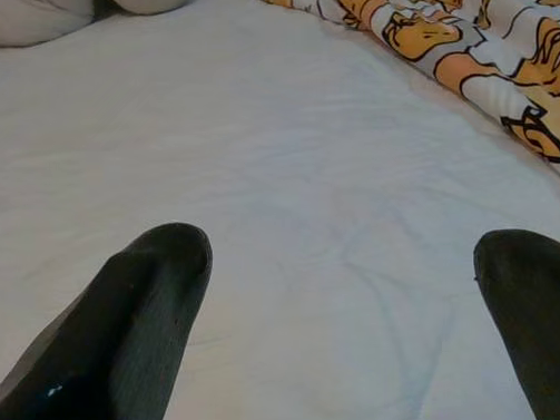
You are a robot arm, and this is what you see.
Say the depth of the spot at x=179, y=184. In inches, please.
Its depth is about 19.4 inches.
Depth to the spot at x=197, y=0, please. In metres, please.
1.036 metres from the camera.
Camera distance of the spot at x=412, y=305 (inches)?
It's 12.9 inches away.
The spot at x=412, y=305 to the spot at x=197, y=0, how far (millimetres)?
My estimate is 941 millimetres.
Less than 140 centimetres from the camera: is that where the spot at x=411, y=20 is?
Yes.
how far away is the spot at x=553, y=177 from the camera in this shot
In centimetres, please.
Somewhere near 39.0 centimetres.
